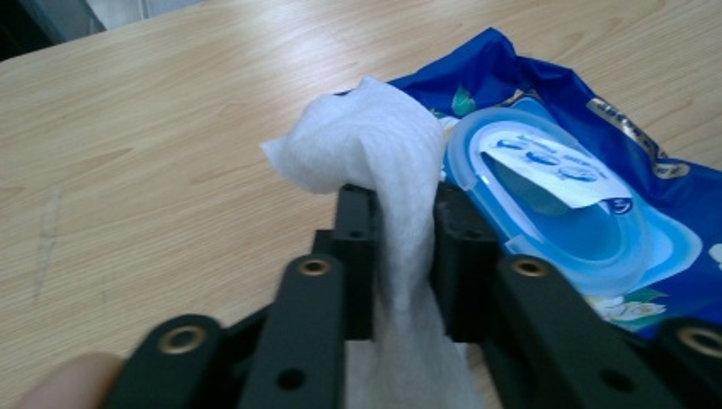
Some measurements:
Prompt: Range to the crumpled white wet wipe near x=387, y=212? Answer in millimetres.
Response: Around 94 millimetres

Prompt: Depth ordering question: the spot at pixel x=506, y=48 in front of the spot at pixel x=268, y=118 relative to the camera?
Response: Yes

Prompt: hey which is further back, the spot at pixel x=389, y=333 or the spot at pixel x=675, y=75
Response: The spot at pixel x=675, y=75

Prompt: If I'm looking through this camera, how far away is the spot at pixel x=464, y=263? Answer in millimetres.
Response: Around 78 millimetres

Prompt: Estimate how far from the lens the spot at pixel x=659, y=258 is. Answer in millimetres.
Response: Around 154 millimetres

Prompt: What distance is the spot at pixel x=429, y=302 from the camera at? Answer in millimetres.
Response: Around 96 millimetres

